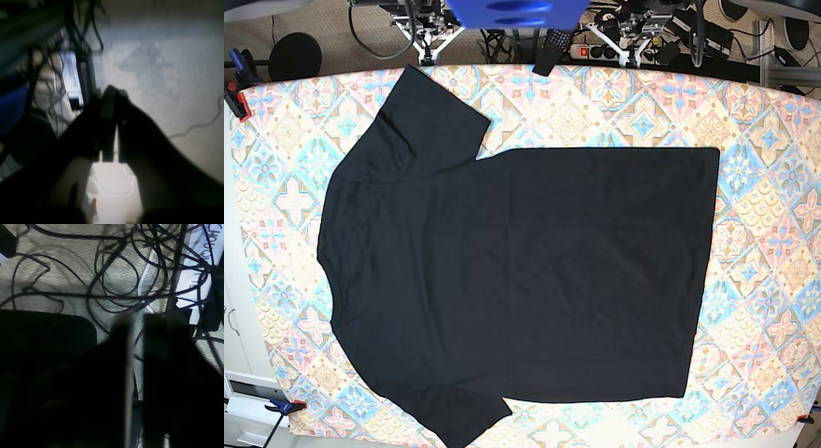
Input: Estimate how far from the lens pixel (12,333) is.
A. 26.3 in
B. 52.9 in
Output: A
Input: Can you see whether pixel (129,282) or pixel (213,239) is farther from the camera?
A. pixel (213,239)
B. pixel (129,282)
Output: B
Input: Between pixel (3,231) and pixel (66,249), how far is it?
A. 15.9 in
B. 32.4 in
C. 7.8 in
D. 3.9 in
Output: D
